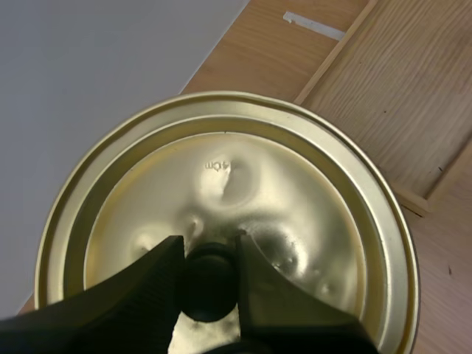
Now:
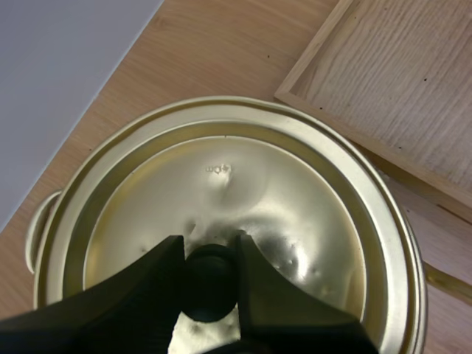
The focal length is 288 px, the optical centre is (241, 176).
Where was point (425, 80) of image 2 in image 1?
[384, 110]
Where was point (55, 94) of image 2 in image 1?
hidden
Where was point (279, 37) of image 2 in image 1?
[287, 80]
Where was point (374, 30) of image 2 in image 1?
[350, 76]
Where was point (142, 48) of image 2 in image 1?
[193, 87]
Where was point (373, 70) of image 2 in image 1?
[348, 104]
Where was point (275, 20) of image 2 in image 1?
[284, 68]
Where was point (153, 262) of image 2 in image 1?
on the gripper
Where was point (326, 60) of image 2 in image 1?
[316, 97]
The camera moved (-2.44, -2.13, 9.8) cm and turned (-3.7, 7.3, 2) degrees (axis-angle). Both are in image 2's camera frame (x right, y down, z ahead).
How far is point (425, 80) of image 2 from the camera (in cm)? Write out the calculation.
In image 1: (384, 110)
Lens distortion: small
Without the rotation = (384, 110) rotated by (3.7, -7.3, -2) degrees = (340, 90)
Shift in x = 340 - 425 = -85 px
Pixels from centre = 340 - 241 = 99 px
Depth = (focal length * move right - pixels from centre * move ahead) / shift = (288 * (-2.44) - 99 * 9.8) / (-85) = (-702.72 - 970.2) / (-85) = -1672.92 / (-85) = 19.7 cm
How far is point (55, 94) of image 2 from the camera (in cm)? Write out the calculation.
In image 1: hidden, so can't triangulate
Estimated depth ~ 26.3 cm
